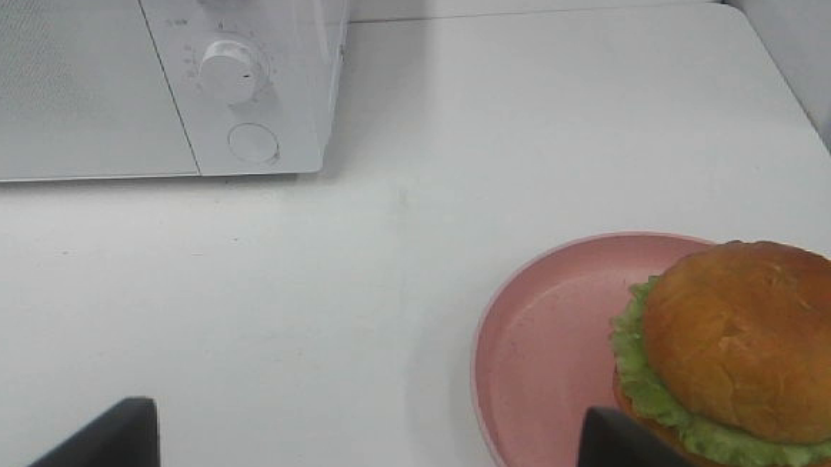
Operator: Which vertical line of a 3x3 composition grid lies closer to the round pink plate seen at (546, 337): left or right?
Robot: Right
Operator: To centre the round pink plate seen at (546, 337), which direction would be counterproductive to pan, right or left?
Robot: Left
Operator: To slide the glossy brown-bunned burger seen at (738, 352) to the horizontal centre of the photo, which way should it move, right or left?
Robot: Left
